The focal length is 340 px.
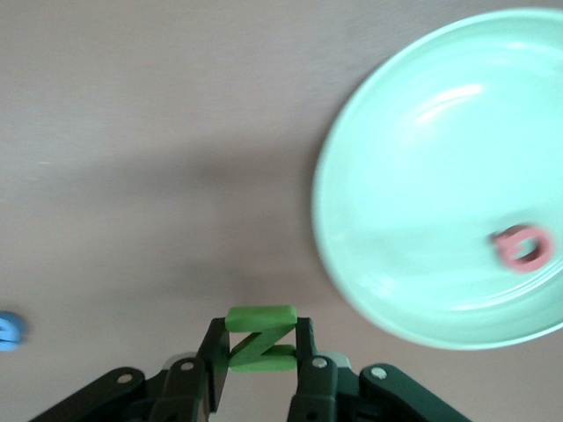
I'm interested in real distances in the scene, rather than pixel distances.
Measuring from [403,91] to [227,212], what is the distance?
134mm

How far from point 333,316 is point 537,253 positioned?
0.461ft

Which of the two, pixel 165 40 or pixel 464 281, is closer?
pixel 165 40

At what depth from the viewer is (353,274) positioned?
0.223 m

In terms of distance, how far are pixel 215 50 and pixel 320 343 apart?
8.47 inches

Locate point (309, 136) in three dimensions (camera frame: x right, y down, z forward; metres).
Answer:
(0.016, -0.048, 0.215)

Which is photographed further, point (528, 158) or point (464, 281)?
point (464, 281)

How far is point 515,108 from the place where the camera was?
0.201m

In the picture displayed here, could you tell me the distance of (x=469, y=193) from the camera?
217 millimetres

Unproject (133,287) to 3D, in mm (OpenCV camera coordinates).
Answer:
(-112, 56, 252)

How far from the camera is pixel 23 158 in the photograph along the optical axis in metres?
0.229

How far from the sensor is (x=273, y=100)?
211 millimetres

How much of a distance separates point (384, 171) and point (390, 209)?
0.083 ft

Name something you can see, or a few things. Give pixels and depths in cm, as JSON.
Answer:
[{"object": "pink letter", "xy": [523, 249], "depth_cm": 22.1}]

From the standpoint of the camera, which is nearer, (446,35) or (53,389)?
(446,35)

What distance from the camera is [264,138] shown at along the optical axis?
218mm

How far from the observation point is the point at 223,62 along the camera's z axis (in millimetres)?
207

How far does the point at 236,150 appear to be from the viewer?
22.1 centimetres
